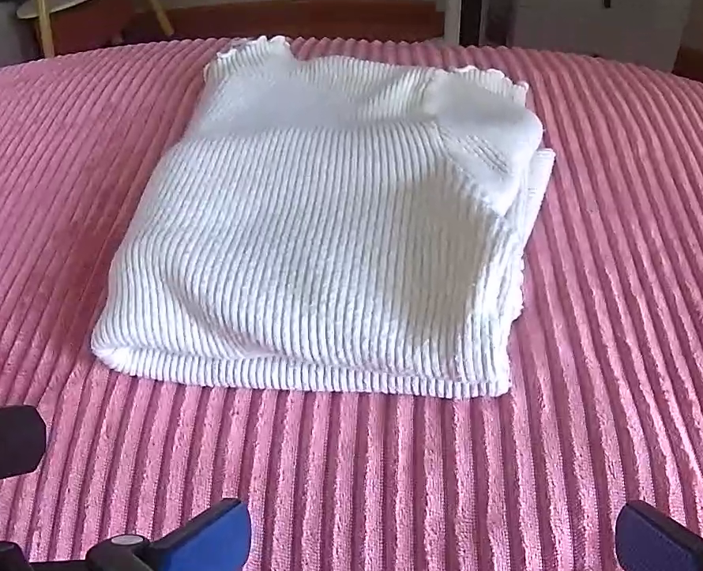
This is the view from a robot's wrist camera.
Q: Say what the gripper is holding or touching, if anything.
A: The gripper isn't holding anything.
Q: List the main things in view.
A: White ribbed knit garment, pink ribbed cover, gripper fingers
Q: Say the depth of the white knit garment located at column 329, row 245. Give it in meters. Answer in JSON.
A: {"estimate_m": 0.253}
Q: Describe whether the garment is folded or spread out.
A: Neatly folded
